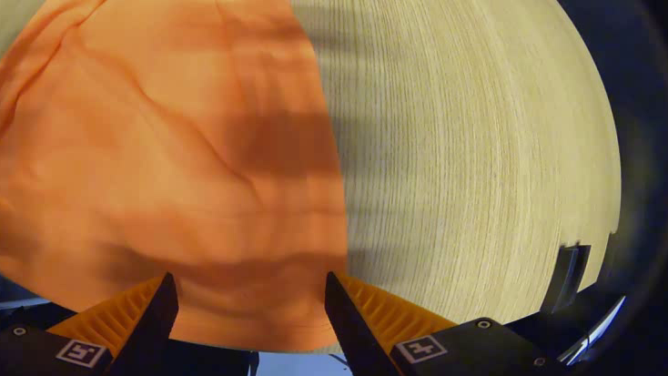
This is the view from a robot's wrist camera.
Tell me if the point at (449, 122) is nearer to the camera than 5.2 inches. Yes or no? no
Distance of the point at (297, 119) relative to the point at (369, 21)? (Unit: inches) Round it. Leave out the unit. 4
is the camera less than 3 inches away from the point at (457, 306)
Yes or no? no
